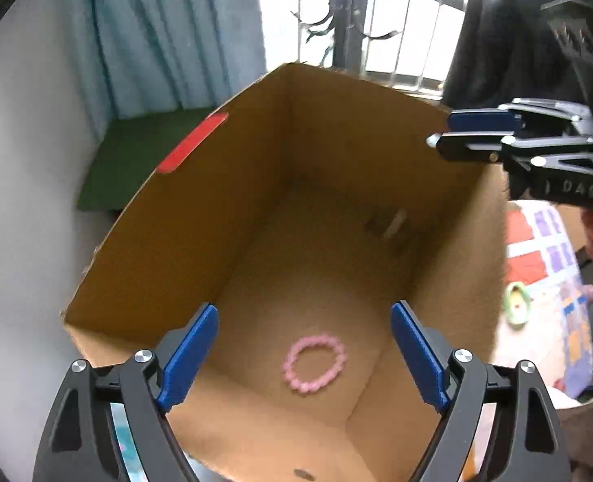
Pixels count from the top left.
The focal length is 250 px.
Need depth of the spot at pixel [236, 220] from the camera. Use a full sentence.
The camera sees the spot at pixel [236, 220] at a depth of 28.6 centimeters.

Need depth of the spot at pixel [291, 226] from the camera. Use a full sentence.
The camera sees the spot at pixel [291, 226] at a depth of 36.4 centimeters.

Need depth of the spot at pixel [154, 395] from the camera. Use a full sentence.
The camera sees the spot at pixel [154, 395] at a depth of 6.1 centimeters.

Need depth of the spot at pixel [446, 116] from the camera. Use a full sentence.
The camera sees the spot at pixel [446, 116] at a depth of 19.4 centimeters.

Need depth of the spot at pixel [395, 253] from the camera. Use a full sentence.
The camera sees the spot at pixel [395, 253] at a depth of 34.1 centimeters.

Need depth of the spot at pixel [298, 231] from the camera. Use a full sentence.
The camera sees the spot at pixel [298, 231] at a depth of 36.0 centimeters.

